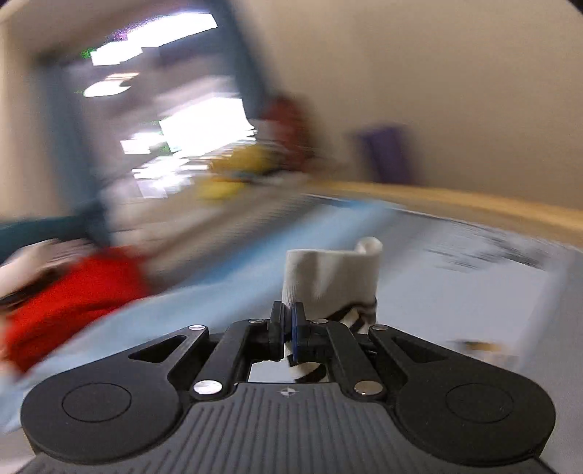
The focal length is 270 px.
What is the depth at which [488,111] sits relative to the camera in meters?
0.68

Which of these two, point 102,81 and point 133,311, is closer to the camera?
point 133,311

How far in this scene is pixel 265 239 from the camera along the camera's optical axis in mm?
978

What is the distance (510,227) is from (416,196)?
320 mm

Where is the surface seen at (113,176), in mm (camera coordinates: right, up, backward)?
(-1321, 525, -1681)

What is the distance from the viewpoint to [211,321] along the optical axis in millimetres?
587

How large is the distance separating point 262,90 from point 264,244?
3.987 ft

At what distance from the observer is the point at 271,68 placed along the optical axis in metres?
1.36

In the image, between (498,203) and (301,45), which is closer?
(498,203)

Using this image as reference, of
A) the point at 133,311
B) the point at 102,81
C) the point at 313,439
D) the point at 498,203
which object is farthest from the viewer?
the point at 102,81

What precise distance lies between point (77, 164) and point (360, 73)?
177.9cm

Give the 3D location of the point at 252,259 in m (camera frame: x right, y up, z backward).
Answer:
(-0.117, -0.040, -0.840)

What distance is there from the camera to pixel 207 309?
24.47 inches

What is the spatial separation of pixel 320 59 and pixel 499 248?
116.6 cm

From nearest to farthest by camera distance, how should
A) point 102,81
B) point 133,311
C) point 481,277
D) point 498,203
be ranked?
point 481,277 < point 498,203 < point 133,311 < point 102,81

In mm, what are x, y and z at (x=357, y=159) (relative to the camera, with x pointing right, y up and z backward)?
(311, 407, -1208)

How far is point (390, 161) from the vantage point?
42.16 inches

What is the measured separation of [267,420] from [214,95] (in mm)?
2266

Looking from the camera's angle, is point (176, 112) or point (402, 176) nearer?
point (402, 176)

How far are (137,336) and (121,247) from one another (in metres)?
0.40

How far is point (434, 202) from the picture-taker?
2.172 ft

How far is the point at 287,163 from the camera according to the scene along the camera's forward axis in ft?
4.44

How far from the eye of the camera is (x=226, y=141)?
1939mm
